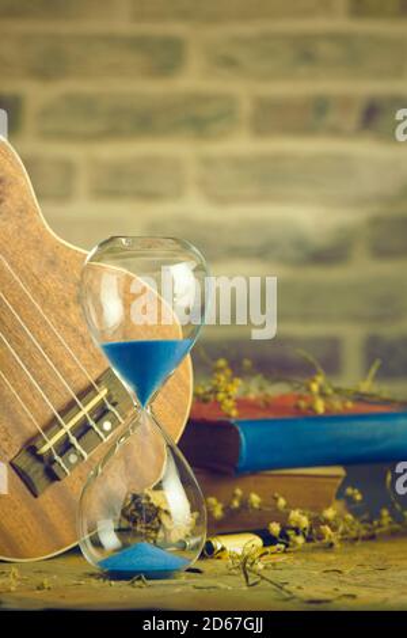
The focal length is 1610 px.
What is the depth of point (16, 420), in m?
0.80
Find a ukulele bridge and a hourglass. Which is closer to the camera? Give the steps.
Ukulele bridge: at (73, 435), depth ≈ 80.1 cm
Hourglass: at (144, 357), depth ≈ 71.8 cm
Compare the depths: 71.8 < 80.1
Closer: hourglass
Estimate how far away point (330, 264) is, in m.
1.09
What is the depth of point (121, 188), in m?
1.09
